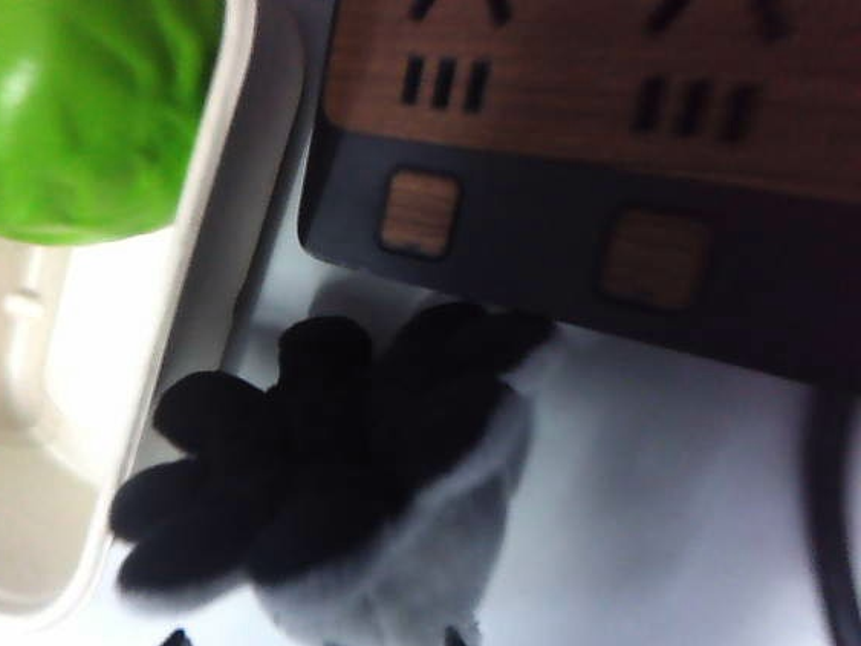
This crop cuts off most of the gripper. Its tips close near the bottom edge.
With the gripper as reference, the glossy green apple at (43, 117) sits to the left.
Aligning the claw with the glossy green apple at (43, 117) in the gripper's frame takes 0.051 m to the left and 0.055 m up.
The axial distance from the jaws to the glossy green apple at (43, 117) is 0.062 m.
